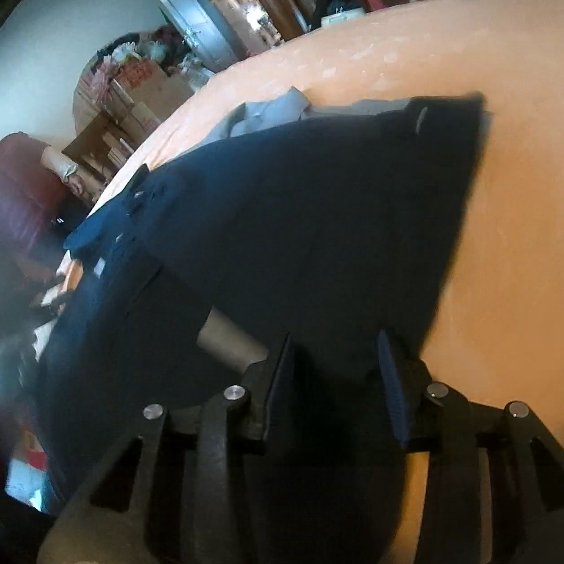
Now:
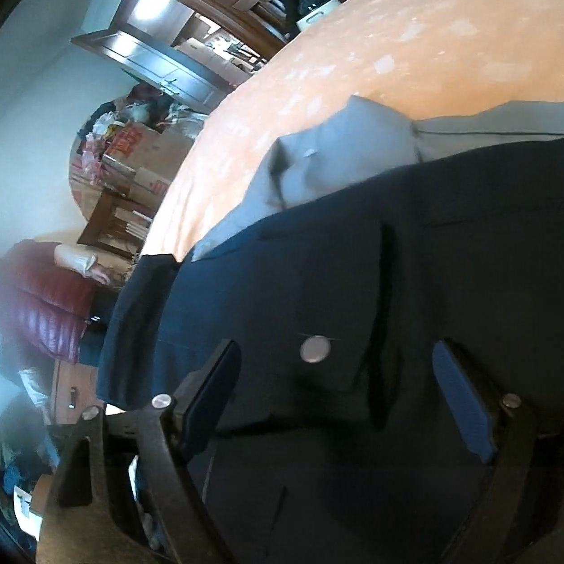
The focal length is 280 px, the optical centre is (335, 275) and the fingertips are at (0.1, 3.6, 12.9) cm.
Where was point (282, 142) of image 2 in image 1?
[246, 105]
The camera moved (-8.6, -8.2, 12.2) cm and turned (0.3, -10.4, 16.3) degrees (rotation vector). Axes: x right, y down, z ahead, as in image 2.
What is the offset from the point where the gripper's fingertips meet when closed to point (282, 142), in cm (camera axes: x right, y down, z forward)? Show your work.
Match in image 1: (246, 105)
Lens distortion: too large to triangulate
Depth ≈ 27.5 cm
Right of the camera ≈ -5.7 cm
Down from the camera ≈ -14.4 cm
Offset = (right, down, depth) - fingertips = (-5.7, -14.4, 27.5) - (0.1, 3.6, 12.9) = (-5.8, -18.0, 14.6) cm
Would closing now pinch that exact spot? no
